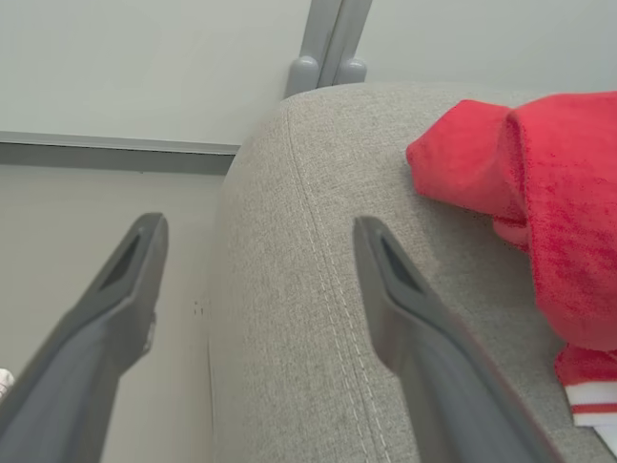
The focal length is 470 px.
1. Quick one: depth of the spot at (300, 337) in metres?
Approximately 0.248 m.
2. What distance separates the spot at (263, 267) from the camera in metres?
Approximately 0.292 m.
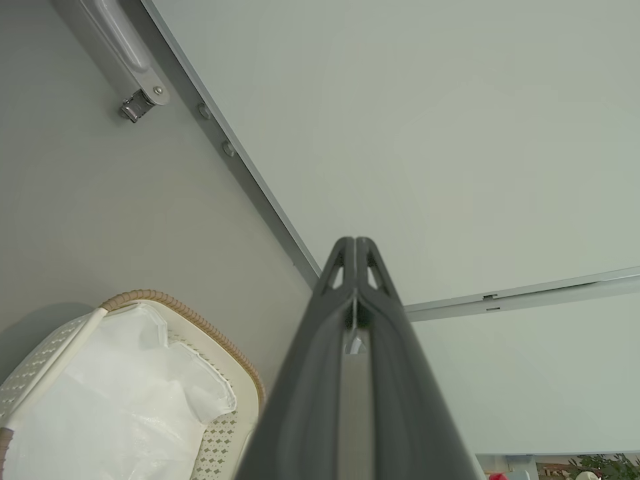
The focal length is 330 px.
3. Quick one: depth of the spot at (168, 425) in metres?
Approximately 0.468 m.
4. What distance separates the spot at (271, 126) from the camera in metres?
Approximately 0.654 m.
